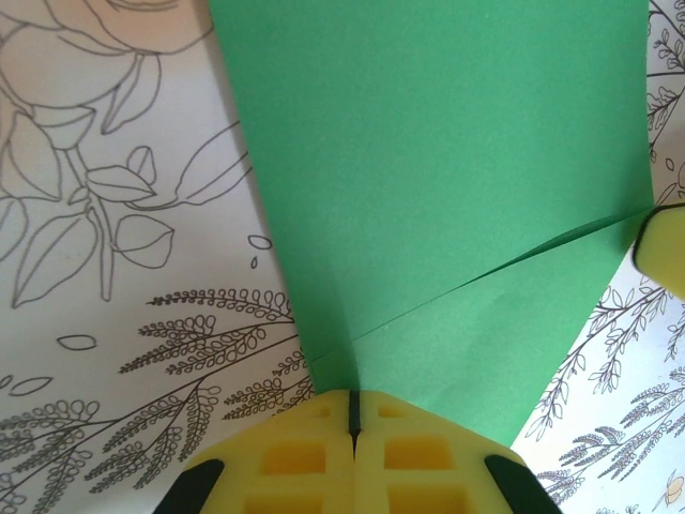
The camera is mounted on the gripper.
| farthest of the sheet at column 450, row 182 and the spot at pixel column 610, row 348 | spot at pixel column 610, row 348 |
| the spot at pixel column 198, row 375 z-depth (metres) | 0.08 |
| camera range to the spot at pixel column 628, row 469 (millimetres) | 150 |
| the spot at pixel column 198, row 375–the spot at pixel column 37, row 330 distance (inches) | 1 |
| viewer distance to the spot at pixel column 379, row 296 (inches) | 3 |
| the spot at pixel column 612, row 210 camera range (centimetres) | 11 |
